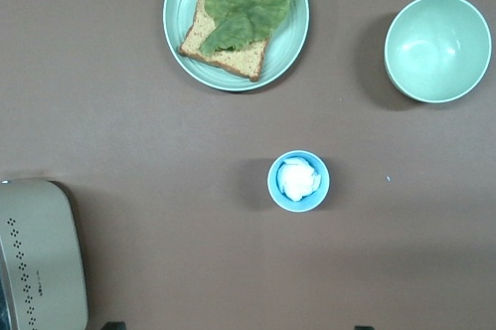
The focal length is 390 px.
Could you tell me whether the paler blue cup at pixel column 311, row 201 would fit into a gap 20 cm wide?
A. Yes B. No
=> A. Yes
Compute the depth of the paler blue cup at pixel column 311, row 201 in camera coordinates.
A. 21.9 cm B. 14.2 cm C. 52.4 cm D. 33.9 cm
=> C. 52.4 cm
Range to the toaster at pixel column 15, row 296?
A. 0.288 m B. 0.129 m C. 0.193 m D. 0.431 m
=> D. 0.431 m
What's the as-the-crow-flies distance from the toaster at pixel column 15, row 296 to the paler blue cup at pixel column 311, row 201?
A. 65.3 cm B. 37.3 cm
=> B. 37.3 cm
